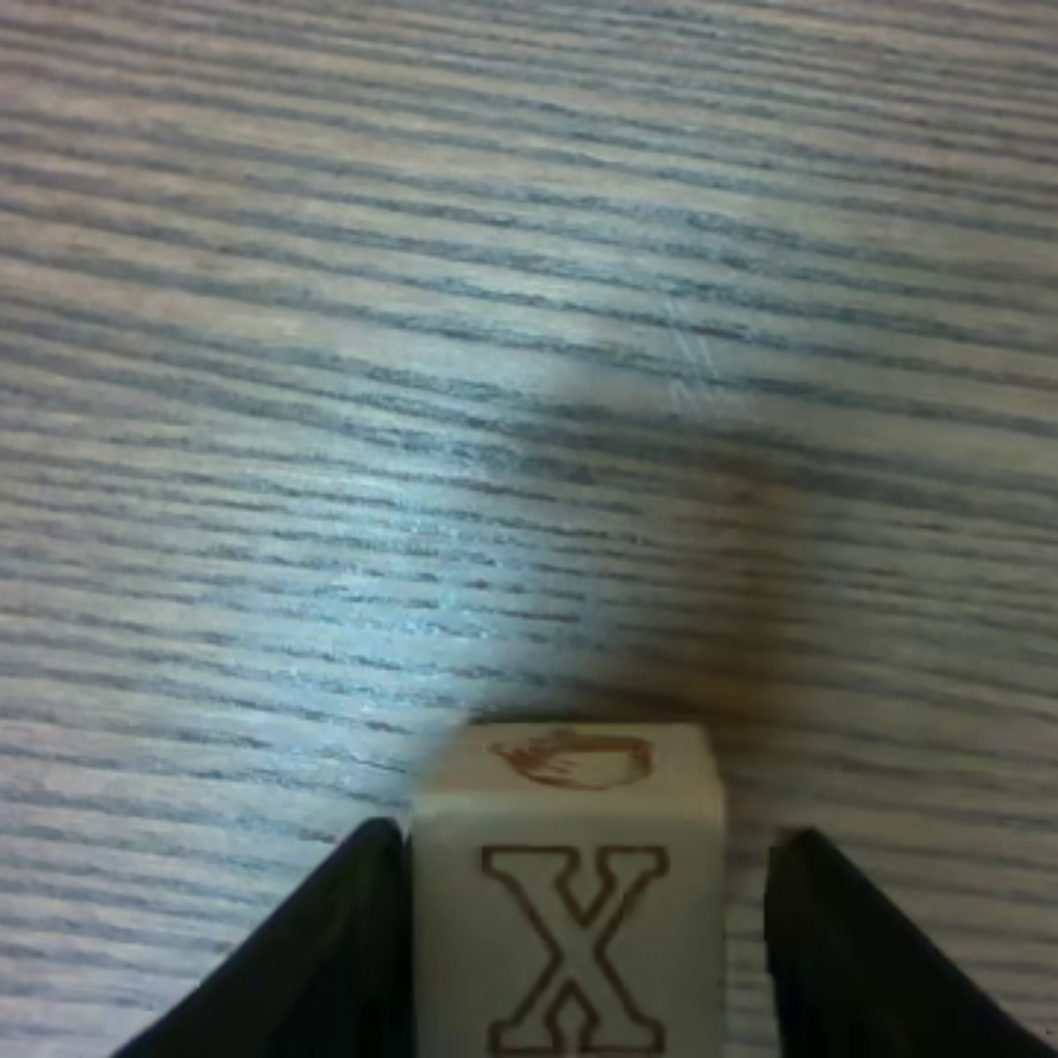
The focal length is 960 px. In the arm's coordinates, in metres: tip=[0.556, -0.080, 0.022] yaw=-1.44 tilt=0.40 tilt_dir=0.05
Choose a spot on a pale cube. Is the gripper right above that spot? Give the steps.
Pale cube: pixel (562, 912)
Where the gripper would land: (612, 875)
Offset right in the image ≈ -0.005 m
Offset up in the image ≈ 0.001 m
Image right, in the arm's axes = (cos(yaw), sin(yaw)) = (cos(-1.44), sin(-1.44)) = (0.130, -0.991)
Image up, in the arm's axes = (-sin(yaw), cos(yaw)) = (0.991, 0.130)
Move = offset right × image right + offset up × image up = -0.005 × (0.130, -0.991) + 0.001 × (0.991, 0.130) = (0.000, 0.005) m
New position = tip + move = (0.556, -0.080) + (0.000, 0.005) = (0.556, -0.075) m
Length of the move = √(0.000² + 0.005²) = 0.005 m
Lined up (within 0.02 m)? 0.005 < 0.02, so yes
